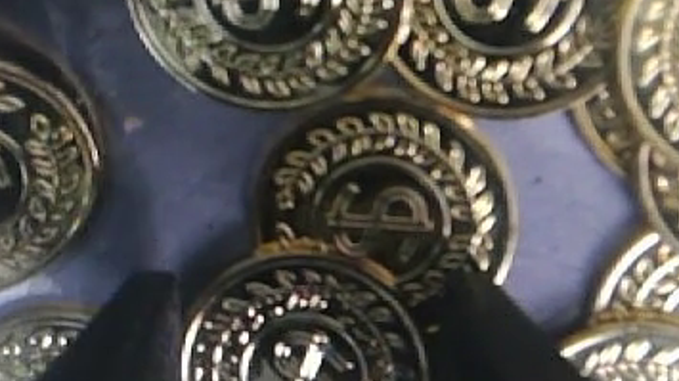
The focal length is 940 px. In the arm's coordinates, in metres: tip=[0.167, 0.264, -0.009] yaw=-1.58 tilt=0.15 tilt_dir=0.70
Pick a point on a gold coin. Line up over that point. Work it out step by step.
Gold coin: pixel (306, 370)
Where the gripper would land: (315, 344)
Offset right in the picture ≈ -0.001 m
Offset up in the picture ≈ 0.000 m
Picture right, in the arm's axes = (cos(yaw), sin(yaw)) = (cos(-1.58), sin(-1.58)) = (-0.009, -1.000)
Picture up, in the arm's axes = (-sin(yaw), cos(yaw)) = (1.000, -0.009)
Move = offset right × picture right + offset up × picture up = -0.001 × (-0.009, -1.000) + 0.000 × (1.000, -0.009) = (0.000, 0.001) m
Target = tip + move = (0.167, 0.264) + (0.000, 0.001) = (0.167, 0.265) m
Length of the move = √(0.000² + 0.001²) = 0.001 m
Lined up before the move (within 0.02 m)? 0.001 < 0.02, so yes
